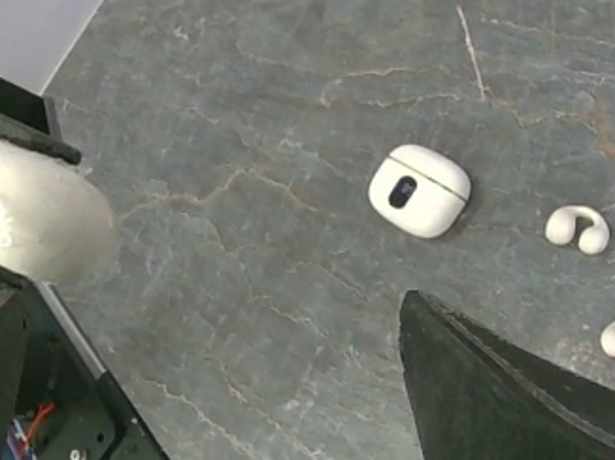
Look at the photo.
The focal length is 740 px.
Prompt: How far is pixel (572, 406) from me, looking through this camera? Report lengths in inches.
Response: 3.6

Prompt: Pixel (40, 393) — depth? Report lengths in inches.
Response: 20.4

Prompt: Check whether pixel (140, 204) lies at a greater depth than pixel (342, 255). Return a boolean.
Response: True

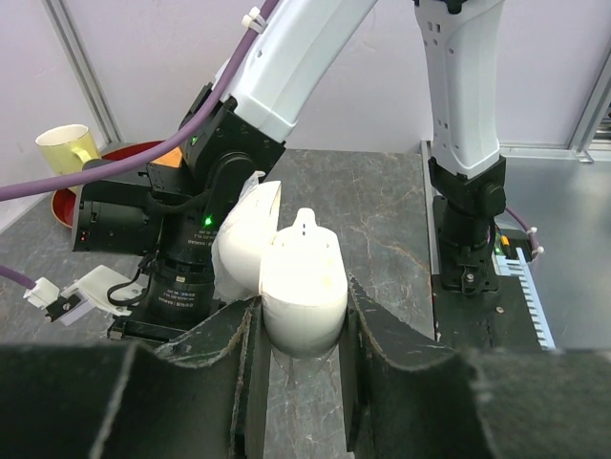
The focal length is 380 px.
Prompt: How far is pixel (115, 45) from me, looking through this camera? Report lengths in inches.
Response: 30.0

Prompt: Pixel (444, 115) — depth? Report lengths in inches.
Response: 15.5

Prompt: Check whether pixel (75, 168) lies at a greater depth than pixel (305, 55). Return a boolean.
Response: True

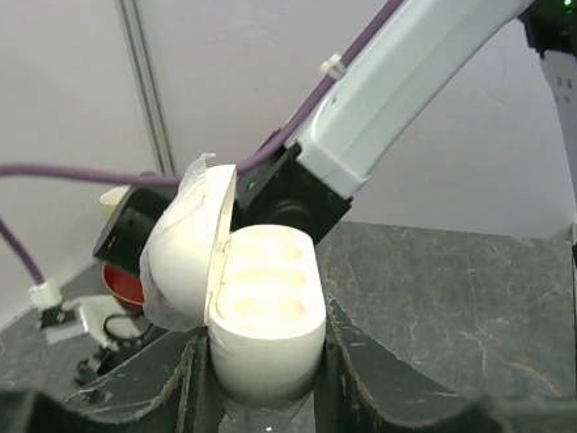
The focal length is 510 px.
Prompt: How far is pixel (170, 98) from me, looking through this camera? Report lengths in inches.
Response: 38.1

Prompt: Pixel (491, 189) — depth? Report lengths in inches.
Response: 31.0

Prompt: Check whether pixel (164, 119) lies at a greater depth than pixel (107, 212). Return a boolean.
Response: True

